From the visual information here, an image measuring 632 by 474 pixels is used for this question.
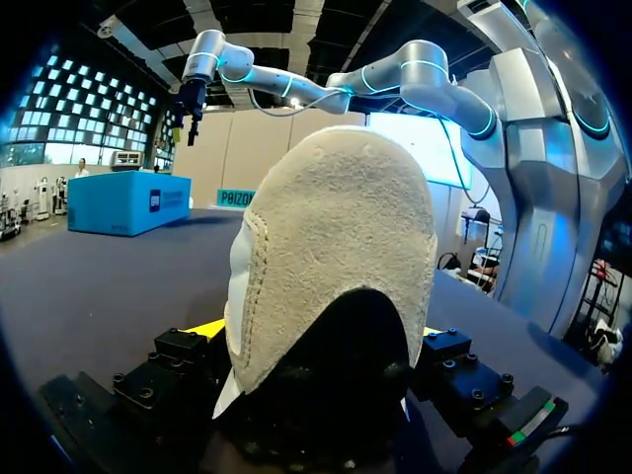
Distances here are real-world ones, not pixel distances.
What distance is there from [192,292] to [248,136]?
243.4cm

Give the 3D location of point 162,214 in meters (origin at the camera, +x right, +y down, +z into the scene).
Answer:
(-0.410, -0.073, 0.452)

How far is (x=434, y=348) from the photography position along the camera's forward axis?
2.49 inches

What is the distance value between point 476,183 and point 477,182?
0.03m

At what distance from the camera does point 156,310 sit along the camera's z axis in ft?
0.45

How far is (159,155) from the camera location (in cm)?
394.9

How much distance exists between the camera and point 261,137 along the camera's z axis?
214.3cm

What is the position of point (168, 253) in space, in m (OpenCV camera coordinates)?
(-0.236, 0.019, 0.278)

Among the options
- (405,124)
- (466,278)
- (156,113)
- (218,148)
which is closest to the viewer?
(405,124)

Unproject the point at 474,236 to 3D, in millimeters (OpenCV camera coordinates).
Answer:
(2118, -70, 2168)

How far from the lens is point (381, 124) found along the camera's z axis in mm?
1766

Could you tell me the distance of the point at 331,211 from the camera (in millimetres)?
48

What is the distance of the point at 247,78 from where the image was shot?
0.50 metres

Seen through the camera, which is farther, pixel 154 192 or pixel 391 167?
pixel 154 192

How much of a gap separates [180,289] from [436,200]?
2.77m

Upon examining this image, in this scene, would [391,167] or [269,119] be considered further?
[269,119]

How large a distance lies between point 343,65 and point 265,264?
210.07 inches

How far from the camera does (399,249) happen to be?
0.05m

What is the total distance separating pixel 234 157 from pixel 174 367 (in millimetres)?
2557

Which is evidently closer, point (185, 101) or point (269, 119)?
point (185, 101)

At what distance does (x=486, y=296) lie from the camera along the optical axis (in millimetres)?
241

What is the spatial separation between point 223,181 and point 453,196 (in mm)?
2962

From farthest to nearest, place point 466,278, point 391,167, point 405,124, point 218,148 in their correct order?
1. point 218,148
2. point 466,278
3. point 405,124
4. point 391,167
